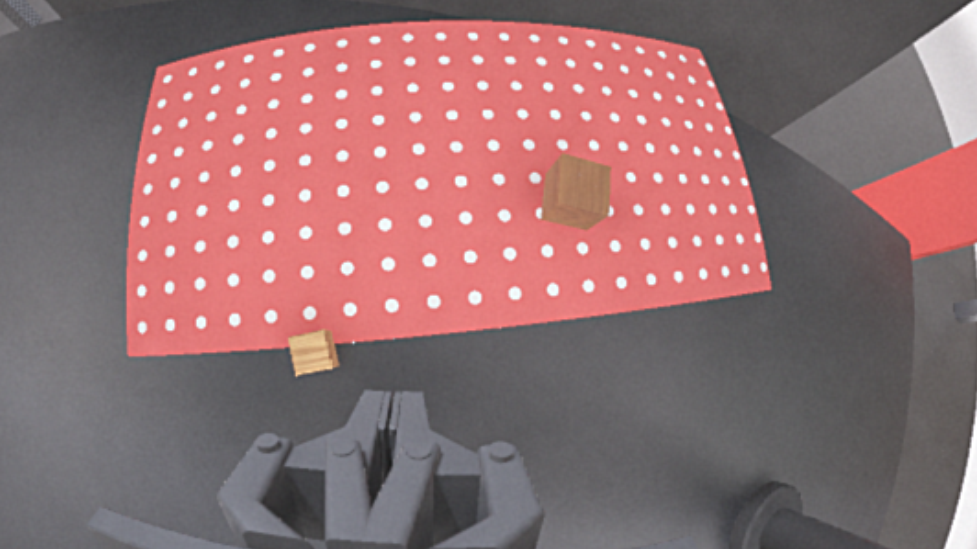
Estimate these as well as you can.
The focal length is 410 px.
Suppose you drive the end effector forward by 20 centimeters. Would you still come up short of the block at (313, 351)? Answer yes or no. no
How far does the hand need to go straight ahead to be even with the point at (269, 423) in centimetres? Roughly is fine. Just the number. 12
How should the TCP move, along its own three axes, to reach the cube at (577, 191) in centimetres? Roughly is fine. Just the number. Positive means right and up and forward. 10, 5, 17
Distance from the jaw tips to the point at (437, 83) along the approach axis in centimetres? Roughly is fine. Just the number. 24
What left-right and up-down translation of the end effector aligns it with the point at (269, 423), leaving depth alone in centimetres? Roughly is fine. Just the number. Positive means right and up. -10, -10
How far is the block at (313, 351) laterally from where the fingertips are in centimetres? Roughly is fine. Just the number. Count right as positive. -6
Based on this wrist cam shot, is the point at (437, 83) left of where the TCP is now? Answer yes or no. no
